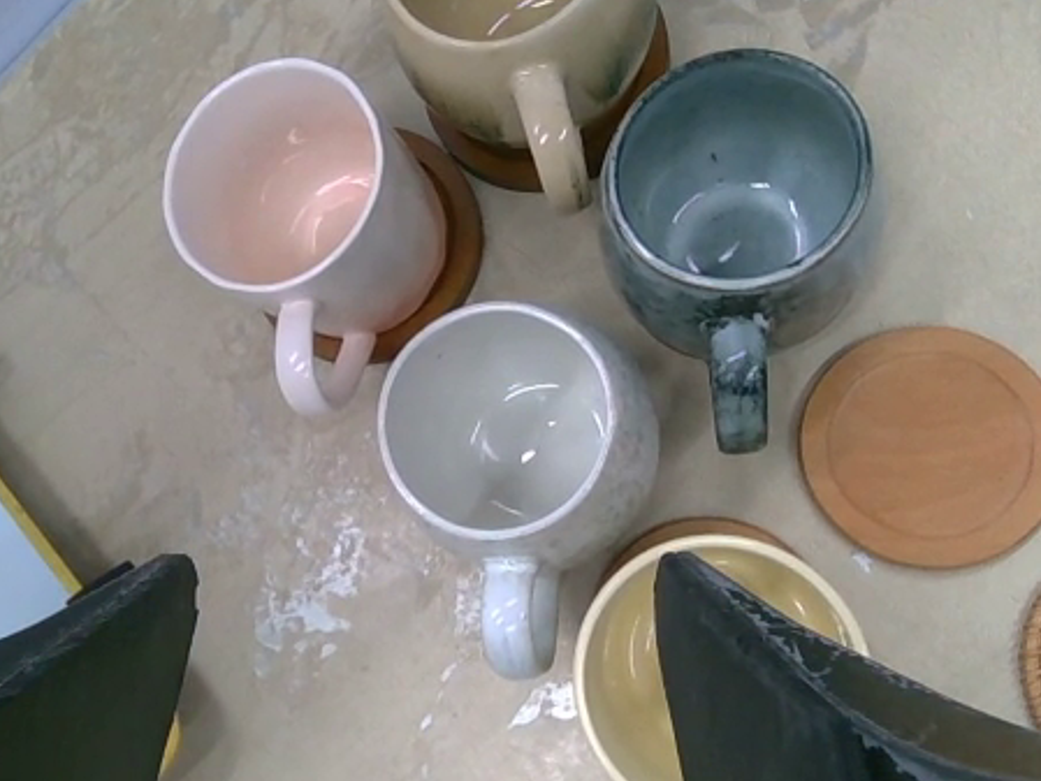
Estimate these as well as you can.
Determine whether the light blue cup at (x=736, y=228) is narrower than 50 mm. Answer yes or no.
no

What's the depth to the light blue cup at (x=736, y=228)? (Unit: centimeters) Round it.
35

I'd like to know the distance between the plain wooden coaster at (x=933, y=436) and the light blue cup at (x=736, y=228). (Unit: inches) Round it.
4

